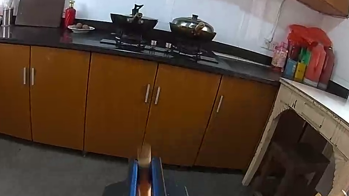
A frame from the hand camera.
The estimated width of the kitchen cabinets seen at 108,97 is 0.38 metres.
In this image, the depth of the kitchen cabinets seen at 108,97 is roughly 1.32 metres.
